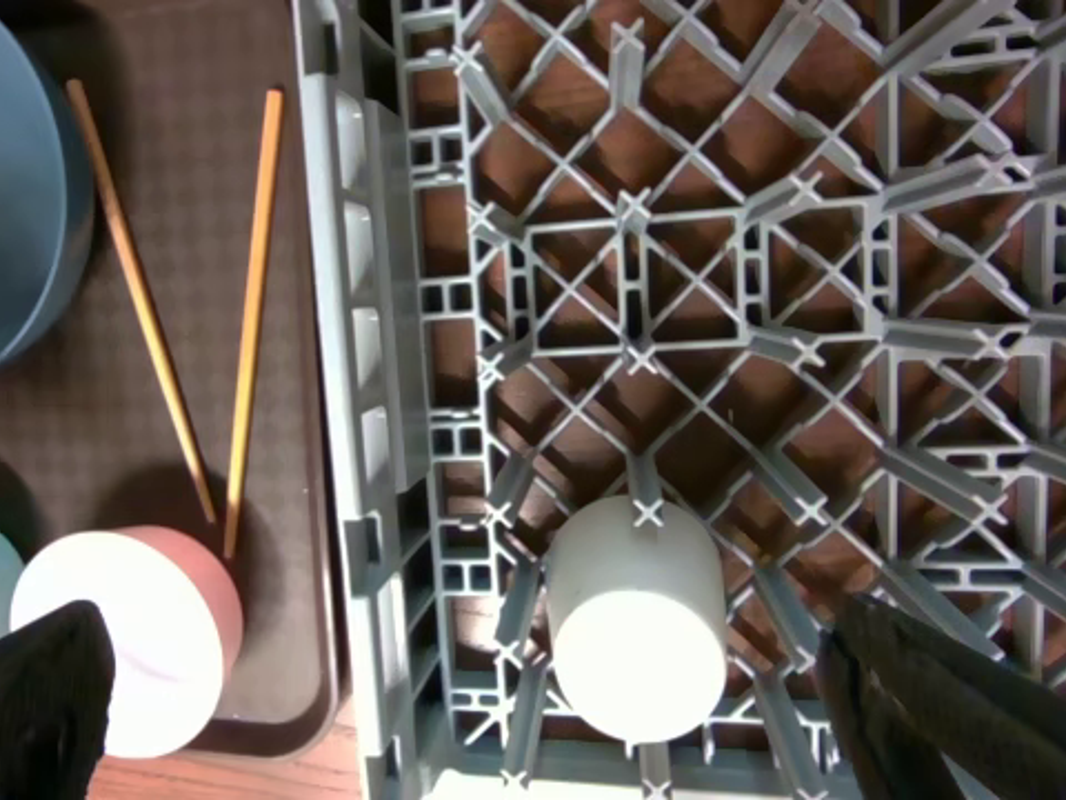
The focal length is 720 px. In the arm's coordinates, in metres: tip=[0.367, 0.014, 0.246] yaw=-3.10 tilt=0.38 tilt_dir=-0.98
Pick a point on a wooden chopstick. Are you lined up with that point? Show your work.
Wooden chopstick: at (118, 225)
Spot straight below the gripper: (565, 417)
Error right in the picture ~ -0.234 m
Error up in the picture ~ 0.092 m
Picture right, in the arm's axes = (cos(yaw), sin(yaw)) = (cos(-3.10), sin(-3.10)) = (-0.999, -0.042)
Picture up, in the arm's axes = (-sin(yaw), cos(yaw)) = (0.042, -0.999)
Move = error right * picture right + error up * picture up = -0.234 * (-0.999, -0.042) + 0.092 * (0.042, -0.999) = (0.238, -0.082) m
Target = tip + move = (0.367, 0.014) + (0.238, -0.082) = (0.605, -0.068) m
Length of the move = sqrt(0.238**2 + (-0.082)**2) = 0.252 m
Lined up (within 0.02 m)? 0.252 >= 0.02, so no
